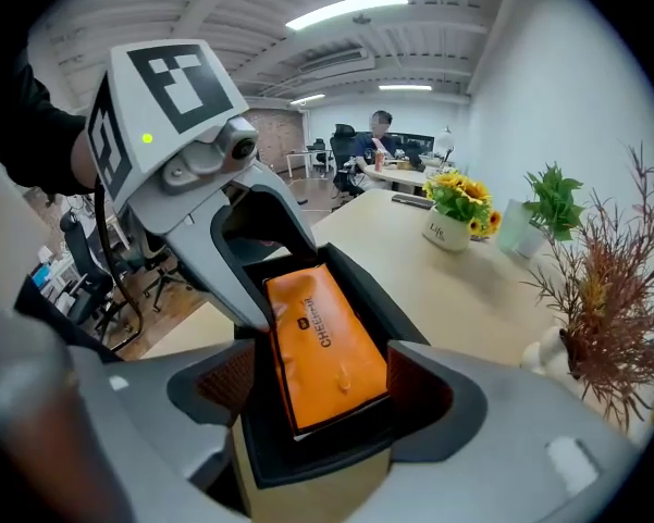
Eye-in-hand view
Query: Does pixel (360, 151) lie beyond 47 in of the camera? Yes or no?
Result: Yes.
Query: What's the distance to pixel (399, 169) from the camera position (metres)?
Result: 1.339 m.
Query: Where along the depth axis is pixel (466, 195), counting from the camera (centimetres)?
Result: 25.9 cm.
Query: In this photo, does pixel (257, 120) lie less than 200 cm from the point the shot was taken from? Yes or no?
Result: No.
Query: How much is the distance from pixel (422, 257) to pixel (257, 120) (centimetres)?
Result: 577.3 cm.
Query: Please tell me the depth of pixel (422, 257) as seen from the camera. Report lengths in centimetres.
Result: 34.0 cm.
